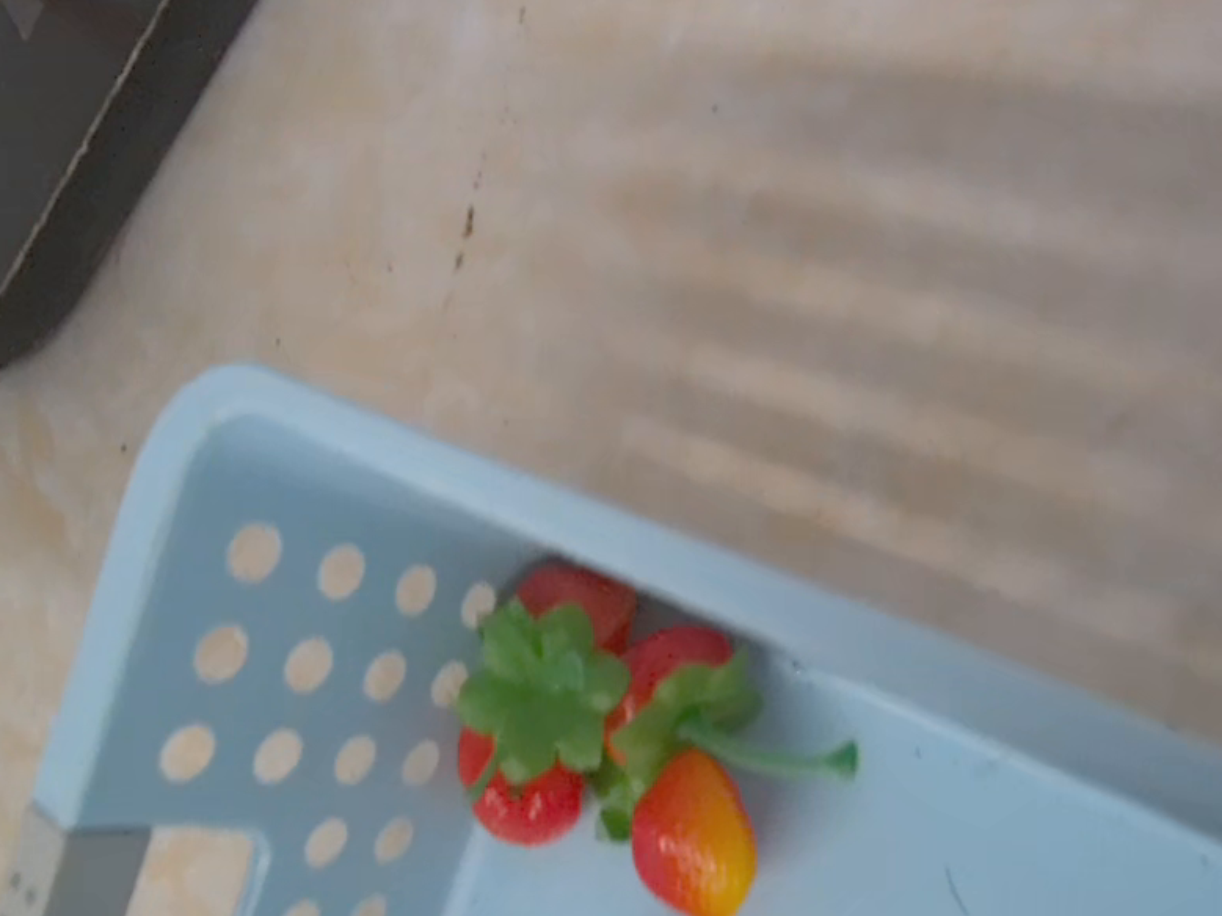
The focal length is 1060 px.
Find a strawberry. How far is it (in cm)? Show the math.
Pixel: (534, 808)
Edges: (459, 772), (576, 822)
Apparent size = √((576 - 459)² + (822 - 772)²) = 127 px
Physical size ≈ 2.2 cm
Distance = focal length × physical size / apparent size = 1060 × 2.2 / 127 = 18.4 cm
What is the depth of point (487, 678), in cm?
17.5
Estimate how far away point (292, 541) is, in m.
0.152
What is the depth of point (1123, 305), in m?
0.160
